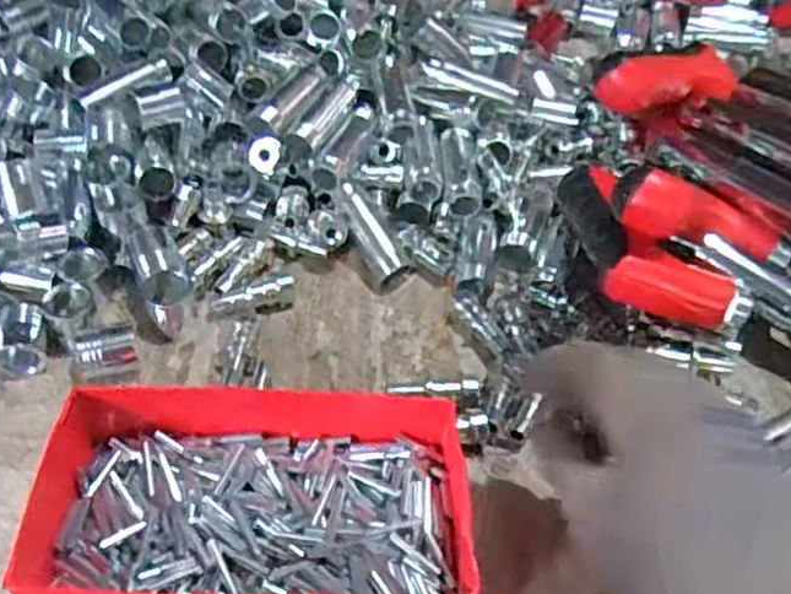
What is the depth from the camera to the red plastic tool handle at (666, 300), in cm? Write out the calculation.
Edge pixels: (605, 271), (748, 317)
Real size across the view ≈ 8.7 cm
Size in pixels = sqrt((748 - 605)^2 + (317 - 271)^2) = 150 px
Focal length ≈ 760 px
Depth = focal length * real size / size in pixels = 760 * 8.7 / 150 = 44.1 cm
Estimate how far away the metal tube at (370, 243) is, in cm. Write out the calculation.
Edge pixels: (343, 182), (396, 287)
Real size across the view ≈ 7.8 cm
Size in pixels = sqrt((396 - 343)^2 + (287 - 182)^2) = 118 px
Depth = focal length * real size / size in pixels = 760 * 7.8 / 118 = 50.2 cm
